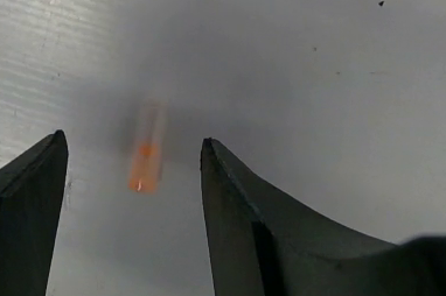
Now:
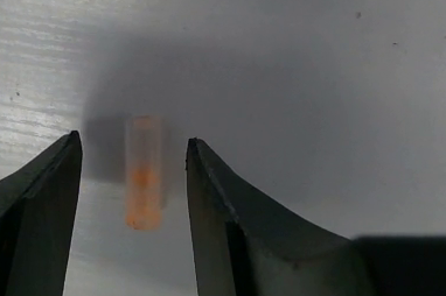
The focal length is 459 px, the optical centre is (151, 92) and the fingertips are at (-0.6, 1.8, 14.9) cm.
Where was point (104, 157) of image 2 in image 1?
[116, 133]
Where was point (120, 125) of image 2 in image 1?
[133, 108]
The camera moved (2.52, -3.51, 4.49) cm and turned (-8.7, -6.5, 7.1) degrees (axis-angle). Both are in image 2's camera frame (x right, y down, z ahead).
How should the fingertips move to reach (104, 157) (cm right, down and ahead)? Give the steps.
In image 1: (116, 133)
Lens distortion: small
With the camera's turn undone = (116, 133) rotated by (8.7, 6.5, -7.1) degrees = (169, 64)
Shift in y = 64 - 157 = -93 px
Pixels from centre = 64 - 92 = -28 px
Depth = (focal length * move down - pixels from centre * move ahead) / shift = (459 * (-3.51) - (-28) * 4.49) / (-93) = (-1611.09 - (-125.72)) / (-93) = -1485.37 / (-93) = 16.0 cm
Right of the camera = (x - centre x) * depth / focal length = (104 - 151) * 16.0 / 459 = -1.6 cm
Down from the camera = (y - centre y) * depth / focal length = (157 - 92) * 16.0 / 459 = 2.3 cm
Offset = (right, down, depth) - fingertips = (-1.6, 2.3, 16.0) - (-0.6, 1.8, 14.9) = (-1.0, 0.5, 1.1) cm
Would the fingertips close on that exact spot? maybe
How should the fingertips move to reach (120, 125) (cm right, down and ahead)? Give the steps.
In image 1: (133, 108)
Lens distortion: small
With the camera's turn undone = (133, 108) rotated by (8.7, 6.5, -7.1) degrees = (183, 37)
Shift in y = 37 - 125 = -88 px
Pixels from centre = 37 - 92 = -55 px
Depth = (focal length * move down - pixels from centre * move ahead) / shift = (459 * (-3.51) - (-55) * 4.49) / (-88) = (-1611.09 - (-246.95)) / (-88) = -1364.14 / (-88) = 15.5 cm
Right of the camera = (x - centre x) * depth / focal length = (120 - 151) * 15.5 / 459 = -1.0 cm
Down from the camera = (y - centre y) * depth / focal length = (125 - 92) * 15.5 / 459 = 1.1 cm
Offset = (right, down, depth) - fingertips = (-1.0, 1.1, 15.5) - (-0.6, 1.8, 14.9) = (-0.4, -0.7, 0.6) cm
Would the fingertips close on that exact spot? maybe
